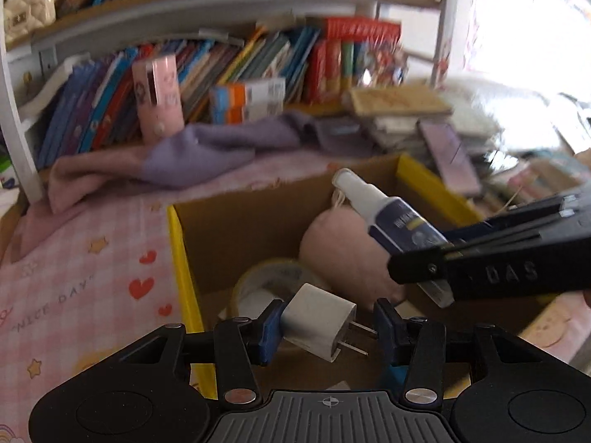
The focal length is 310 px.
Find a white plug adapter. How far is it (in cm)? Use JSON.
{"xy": [315, 320], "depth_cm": 13.0}
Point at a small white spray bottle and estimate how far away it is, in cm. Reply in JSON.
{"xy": [396, 226], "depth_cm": 18.7}
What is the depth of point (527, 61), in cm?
120.1
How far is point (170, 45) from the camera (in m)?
0.452
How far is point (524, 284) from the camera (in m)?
0.090
